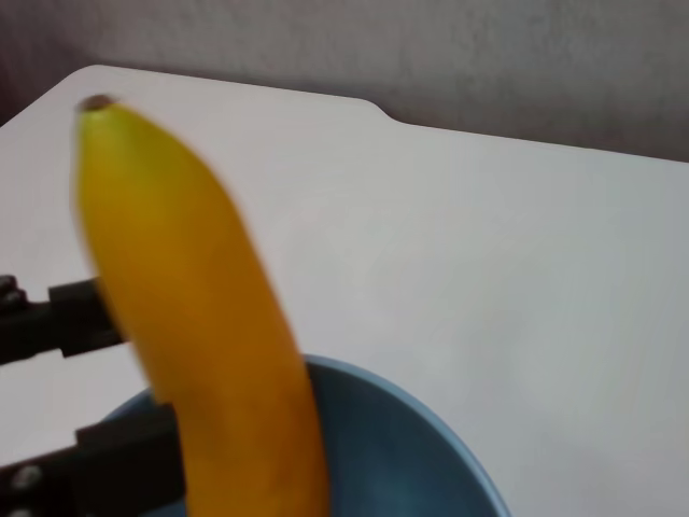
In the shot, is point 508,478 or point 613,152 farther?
point 613,152

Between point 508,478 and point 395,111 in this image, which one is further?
point 395,111

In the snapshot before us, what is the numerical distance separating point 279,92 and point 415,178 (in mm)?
205

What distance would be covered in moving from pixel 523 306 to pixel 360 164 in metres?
0.194

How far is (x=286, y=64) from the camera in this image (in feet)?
2.011

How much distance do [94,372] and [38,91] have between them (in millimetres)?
605

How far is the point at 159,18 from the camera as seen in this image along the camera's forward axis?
65.8cm

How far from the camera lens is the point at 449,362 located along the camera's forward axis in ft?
1.207

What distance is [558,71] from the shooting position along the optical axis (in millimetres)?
479

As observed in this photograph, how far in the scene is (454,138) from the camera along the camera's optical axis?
0.511 meters

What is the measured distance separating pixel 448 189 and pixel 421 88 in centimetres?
12.4

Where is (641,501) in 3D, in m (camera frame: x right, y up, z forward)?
(0.129, -0.108, 0.294)

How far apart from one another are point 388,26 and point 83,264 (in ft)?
0.999

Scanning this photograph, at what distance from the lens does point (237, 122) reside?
1.989ft

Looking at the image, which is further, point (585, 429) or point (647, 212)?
point (647, 212)

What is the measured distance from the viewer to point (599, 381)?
339 millimetres

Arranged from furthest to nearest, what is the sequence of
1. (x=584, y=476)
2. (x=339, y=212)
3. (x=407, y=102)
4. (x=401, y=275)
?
1. (x=407, y=102)
2. (x=339, y=212)
3. (x=401, y=275)
4. (x=584, y=476)

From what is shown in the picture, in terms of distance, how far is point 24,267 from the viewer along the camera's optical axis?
0.524 metres

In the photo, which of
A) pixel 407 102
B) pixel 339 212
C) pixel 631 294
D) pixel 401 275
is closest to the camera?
pixel 631 294

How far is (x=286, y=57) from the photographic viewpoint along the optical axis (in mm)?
607

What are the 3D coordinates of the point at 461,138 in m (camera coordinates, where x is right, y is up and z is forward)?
(0.085, 0.095, 0.509)

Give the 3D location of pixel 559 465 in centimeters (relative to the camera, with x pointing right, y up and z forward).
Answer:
(9.9, -9.8, 31.3)
